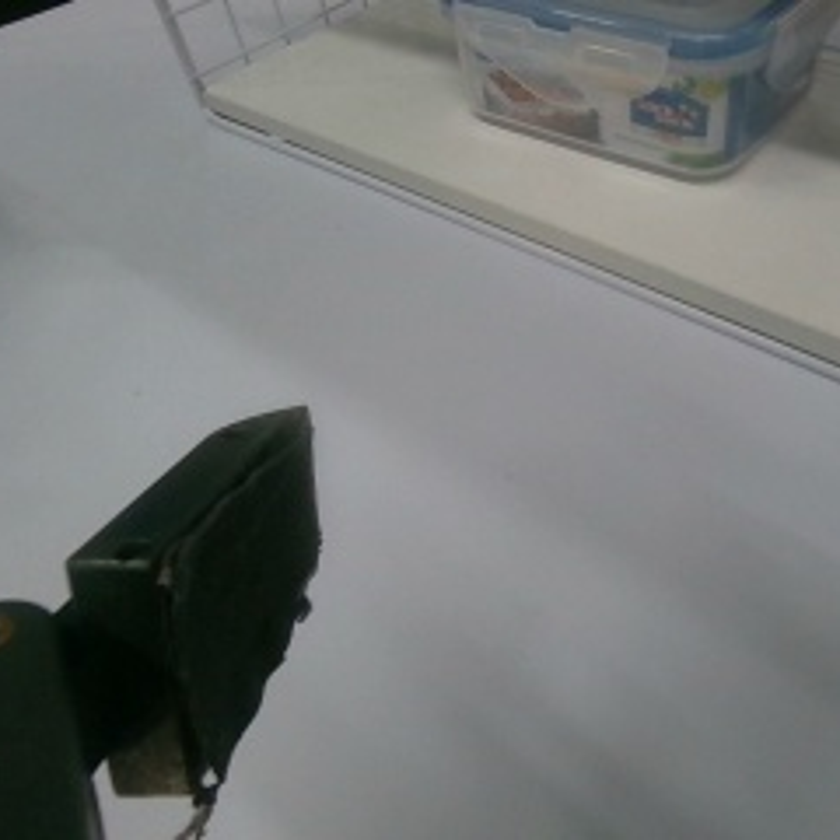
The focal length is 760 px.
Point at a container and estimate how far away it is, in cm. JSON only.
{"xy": [666, 96], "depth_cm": 23.4}
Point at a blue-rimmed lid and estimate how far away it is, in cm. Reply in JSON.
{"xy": [694, 43], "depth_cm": 21.4}
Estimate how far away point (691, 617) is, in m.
0.165
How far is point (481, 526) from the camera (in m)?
0.186
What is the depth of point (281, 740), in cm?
15.4
